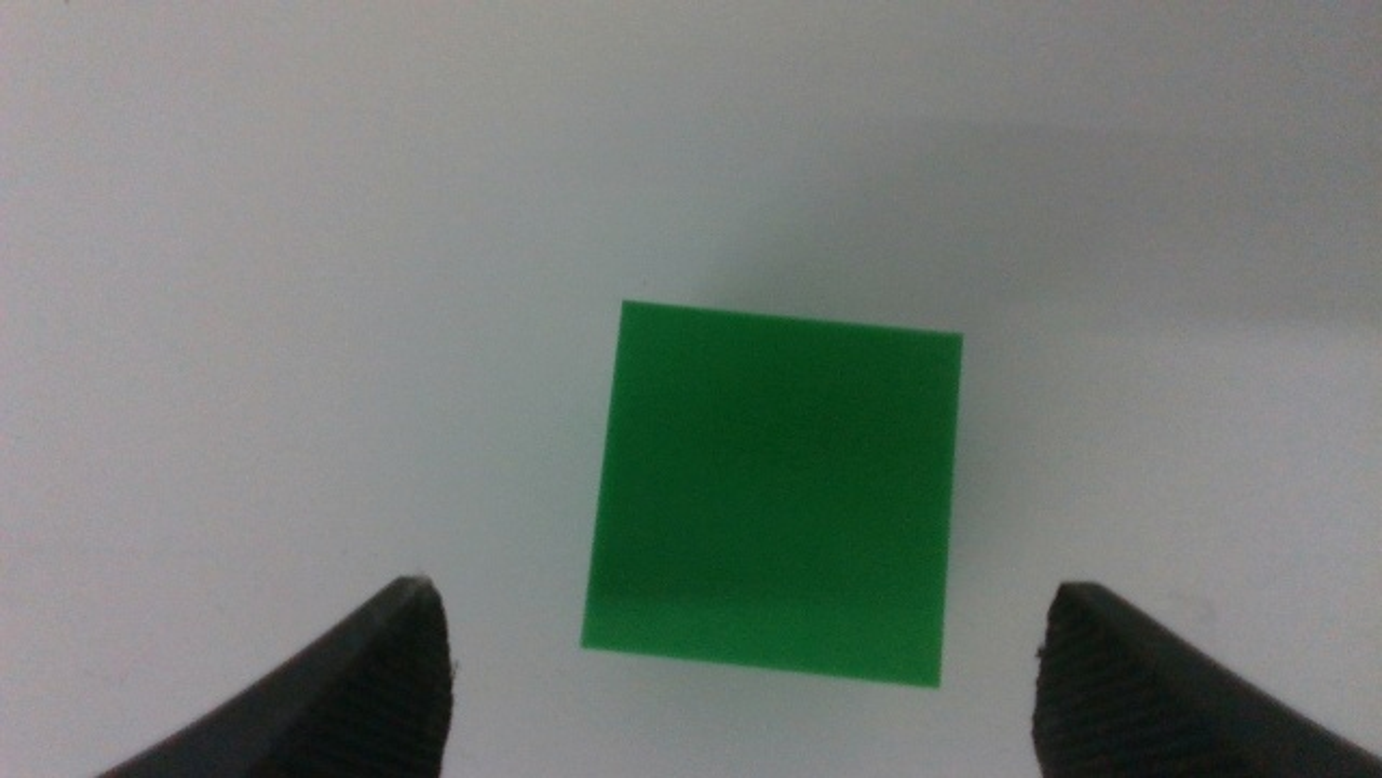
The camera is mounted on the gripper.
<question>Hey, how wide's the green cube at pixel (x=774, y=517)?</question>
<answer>4.8 centimetres</answer>
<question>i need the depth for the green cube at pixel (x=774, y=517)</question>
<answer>13.5 centimetres</answer>
